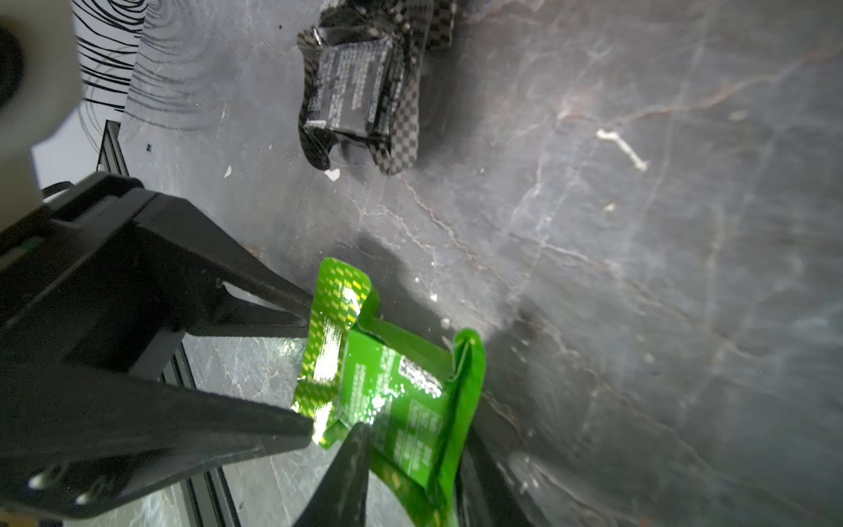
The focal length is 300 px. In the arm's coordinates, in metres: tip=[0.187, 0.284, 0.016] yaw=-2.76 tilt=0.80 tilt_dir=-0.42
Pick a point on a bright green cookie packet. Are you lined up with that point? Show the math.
Bright green cookie packet: pixel (393, 388)
Going straight down, the gripper lands at: (414, 430)
Error right in the picture ≈ -0.002 m
Error up in the picture ≈ 0.015 m
Picture right, in the arm's axes = (cos(yaw), sin(yaw)) = (cos(-2.76), sin(-2.76)) = (-0.928, -0.372)
Picture up, in the arm's axes = (-sin(yaw), cos(yaw)) = (0.372, -0.928)
Move = error right * picture right + error up * picture up = -0.002 * (-0.928, -0.372) + 0.015 * (0.372, -0.928) = (0.007, -0.013) m
Goal = tip + move = (0.187, 0.284) + (0.007, -0.013) = (0.194, 0.271) m
Distance to move = sqrt(0.007^2 + (-0.013)^2) = 0.015 m
Lined up (within 0.02 m)? 0.015 < 0.02, so yes
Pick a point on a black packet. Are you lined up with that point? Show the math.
Black packet: pixel (360, 92)
Going straight down, the gripper lands at: (414, 430)
Error right in the picture ≈ -0.021 m
Error up in the picture ≈ 0.111 m
Picture right, in the arm's axes = (cos(yaw), sin(yaw)) = (cos(-2.76), sin(-2.76)) = (-0.928, -0.372)
Picture up, in the arm's axes = (-sin(yaw), cos(yaw)) = (0.372, -0.928)
Move = error right * picture right + error up * picture up = -0.021 * (-0.928, -0.372) + 0.111 * (0.372, -0.928) = (0.061, -0.095) m
Goal = tip + move = (0.187, 0.284) + (0.061, -0.095) = (0.248, 0.189) m
Distance to move = sqrt(0.061^2 + (-0.095)^2) = 0.113 m
Lined up (within 0.02 m)? 0.113 >= 0.02, so no
